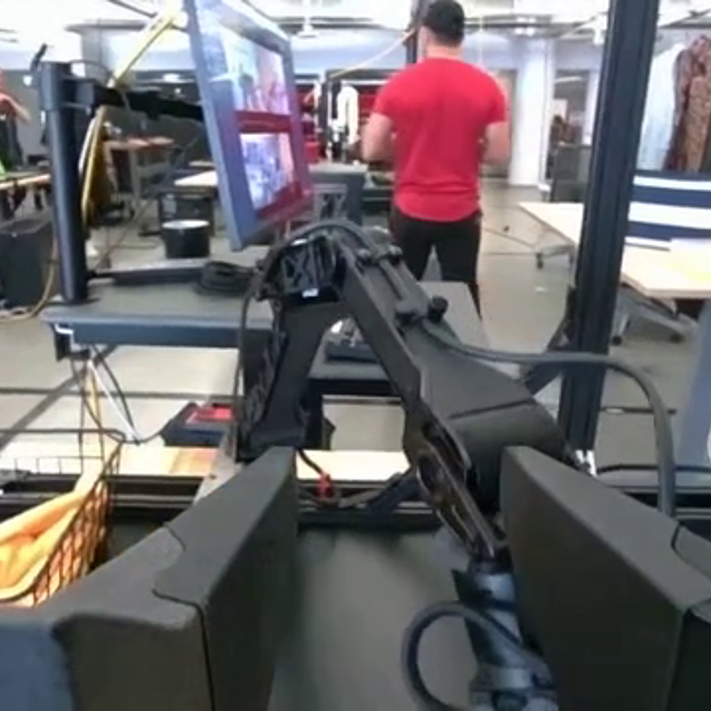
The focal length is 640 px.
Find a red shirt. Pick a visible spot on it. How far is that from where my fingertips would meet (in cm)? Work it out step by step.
Where the fingertips would meet: pixel (402, 473), depth: about 11.0 cm
Red shirt: pixel (441, 99), depth: about 248.8 cm
Ahead = object depth - fingertip depth = 248.8 - 11.0 = 237.8 cm
Right of the fingertips: about 37.2 cm
Down from the fingertips: about -104.1 cm
Total distance = sqrt(ahead^2 + right^2 + down^2) = sqrt(237.8^2 + 37.2^2 + (-104.1)^2) = 262.2 cm
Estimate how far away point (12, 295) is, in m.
4.325
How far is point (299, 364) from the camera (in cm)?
62.2
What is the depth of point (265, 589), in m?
0.080
